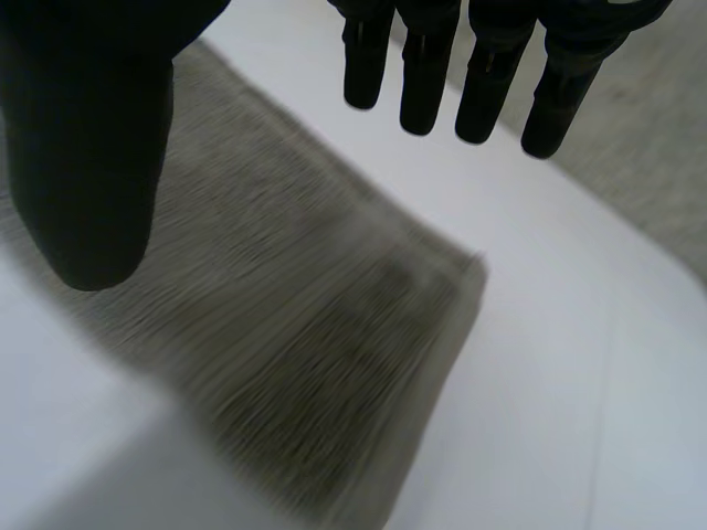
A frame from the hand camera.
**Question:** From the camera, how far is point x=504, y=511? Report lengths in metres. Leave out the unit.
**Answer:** 0.199

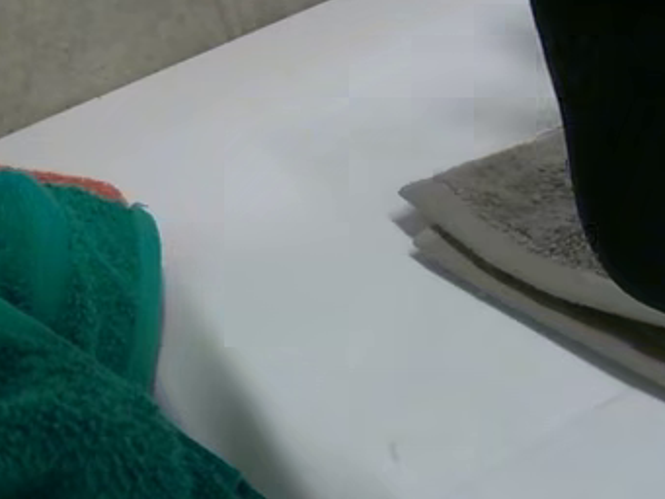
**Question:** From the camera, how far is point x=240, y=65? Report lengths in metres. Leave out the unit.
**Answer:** 0.638

